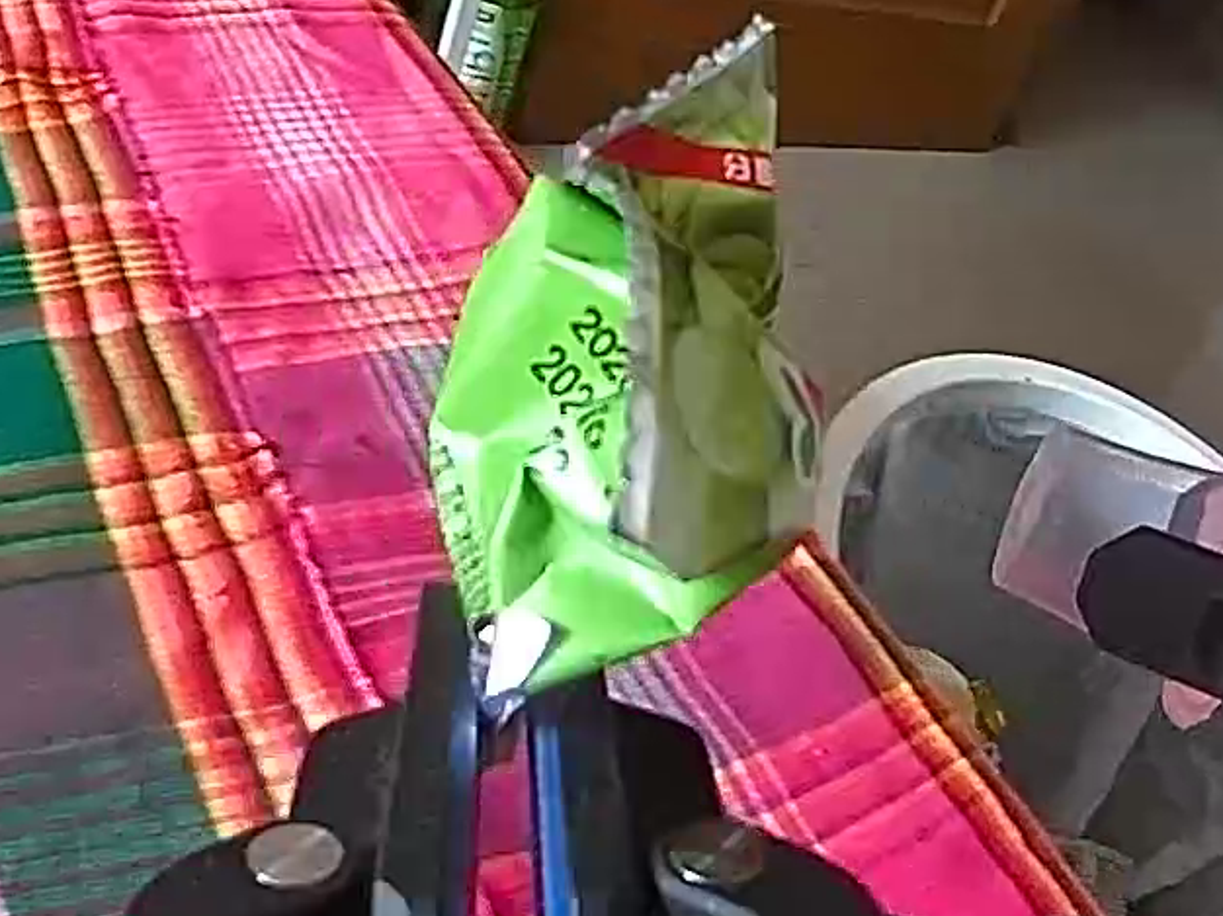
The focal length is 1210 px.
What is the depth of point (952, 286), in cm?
134.8
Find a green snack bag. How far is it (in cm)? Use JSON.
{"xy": [616, 428], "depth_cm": 8.3}
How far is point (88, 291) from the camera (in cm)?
25.0
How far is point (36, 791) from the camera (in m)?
0.165
